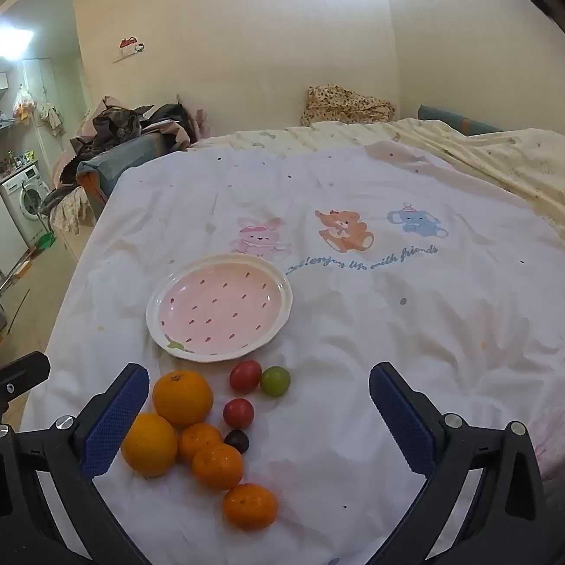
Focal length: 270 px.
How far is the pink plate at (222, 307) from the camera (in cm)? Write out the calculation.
Physical span: about 19.5 cm
Edges: (148, 329), (290, 287)
Span in the image = sqrt((290 - 148)^2 + (329 - 287)^2) = 148 px
Depth = focal length * physical span / span in the image = 270 * 19.5 / 148 = 35.6 cm
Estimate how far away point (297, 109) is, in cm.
140.5
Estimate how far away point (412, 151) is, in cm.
67.6
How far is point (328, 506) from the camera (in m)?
0.151
